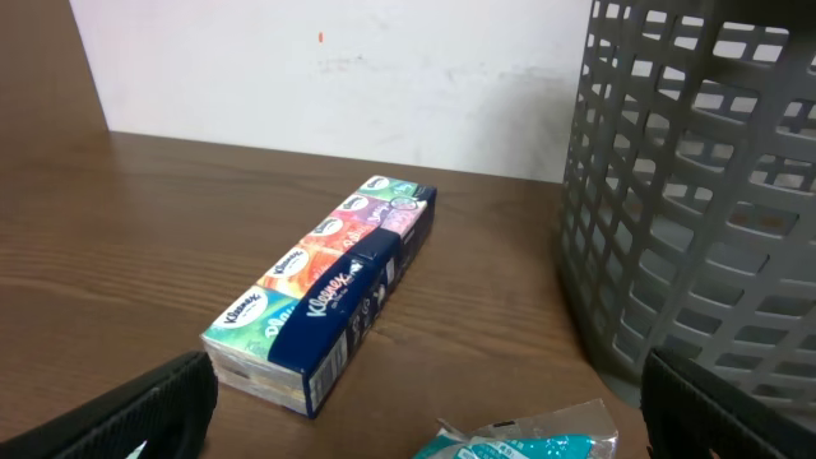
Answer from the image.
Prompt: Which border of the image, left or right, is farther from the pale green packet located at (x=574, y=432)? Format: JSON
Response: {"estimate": "left"}

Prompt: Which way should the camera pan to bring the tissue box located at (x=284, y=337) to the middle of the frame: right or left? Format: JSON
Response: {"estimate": "left"}

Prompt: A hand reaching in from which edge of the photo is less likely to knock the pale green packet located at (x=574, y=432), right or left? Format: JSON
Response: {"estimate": "left"}

